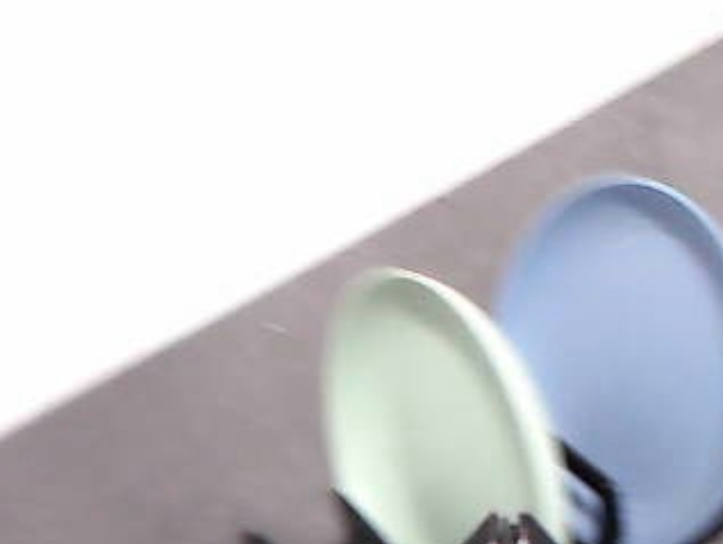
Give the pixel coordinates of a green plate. (435, 433)
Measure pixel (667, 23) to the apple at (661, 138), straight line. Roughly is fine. There isn't an apple in this view.
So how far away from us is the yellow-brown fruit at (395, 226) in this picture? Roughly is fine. I can't find the yellow-brown fruit in this picture.
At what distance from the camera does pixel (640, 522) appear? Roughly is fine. roughly 517 mm
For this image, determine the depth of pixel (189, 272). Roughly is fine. roughly 835 mm
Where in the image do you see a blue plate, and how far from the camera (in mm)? (640, 365), 541 mm
